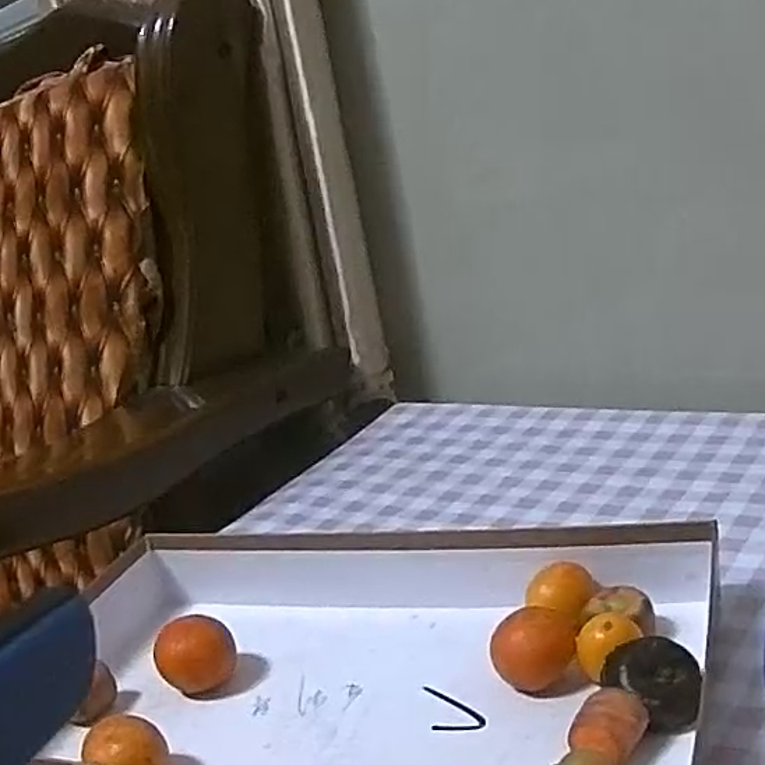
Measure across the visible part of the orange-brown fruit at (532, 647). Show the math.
Actual span ≈ 3.8 cm
Edge pixels: (511, 685), (553, 611)
Span in the image = √((553 - 511)² + (685 - 611)²) = 85 px
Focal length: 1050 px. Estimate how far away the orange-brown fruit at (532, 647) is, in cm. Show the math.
Distance from the camera = focal length × actual span / span in the image = 1050 × 3.8 / 85 = 46.9 cm
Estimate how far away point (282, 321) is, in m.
0.925
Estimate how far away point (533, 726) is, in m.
0.429
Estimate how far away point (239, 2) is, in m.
0.852
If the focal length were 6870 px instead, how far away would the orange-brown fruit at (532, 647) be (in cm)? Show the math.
Distance from the camera = focal length × actual span / span in the image = 6870 × 3.8 / 85 = 307.1 cm
